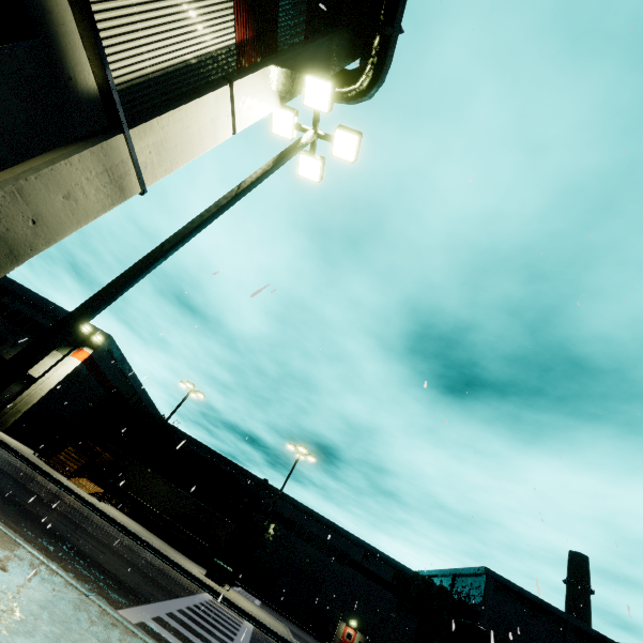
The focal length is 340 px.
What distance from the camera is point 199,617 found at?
11026mm

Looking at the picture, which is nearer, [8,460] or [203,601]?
[203,601]

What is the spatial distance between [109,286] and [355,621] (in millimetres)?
50090

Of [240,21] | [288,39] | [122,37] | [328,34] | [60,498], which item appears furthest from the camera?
[60,498]

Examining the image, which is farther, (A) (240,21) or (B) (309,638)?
(B) (309,638)

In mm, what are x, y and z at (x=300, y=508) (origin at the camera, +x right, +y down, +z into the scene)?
(-2953, 25065, 45722)

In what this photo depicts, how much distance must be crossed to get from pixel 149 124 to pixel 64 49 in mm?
1251

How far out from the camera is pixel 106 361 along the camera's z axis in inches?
1345

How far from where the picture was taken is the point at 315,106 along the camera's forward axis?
26.8 ft

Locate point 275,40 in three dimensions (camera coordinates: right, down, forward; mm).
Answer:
(-977, -5898, 7179)

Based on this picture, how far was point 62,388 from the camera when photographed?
30.6m

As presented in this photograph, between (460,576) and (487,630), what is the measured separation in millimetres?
10256

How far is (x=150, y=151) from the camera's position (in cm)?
530

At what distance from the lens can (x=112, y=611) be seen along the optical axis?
560 cm

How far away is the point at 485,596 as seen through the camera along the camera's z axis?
140 ft

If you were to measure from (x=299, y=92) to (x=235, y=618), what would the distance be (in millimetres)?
20790

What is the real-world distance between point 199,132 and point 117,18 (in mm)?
1891

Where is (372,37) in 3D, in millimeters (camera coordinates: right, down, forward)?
(1434, -8027, 9750)

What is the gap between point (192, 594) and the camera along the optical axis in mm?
14295

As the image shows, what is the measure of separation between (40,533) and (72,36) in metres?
10.7

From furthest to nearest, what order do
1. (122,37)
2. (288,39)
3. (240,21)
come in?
(288,39)
(240,21)
(122,37)

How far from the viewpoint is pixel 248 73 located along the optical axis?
6.59 m

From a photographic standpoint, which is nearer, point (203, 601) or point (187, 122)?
point (187, 122)
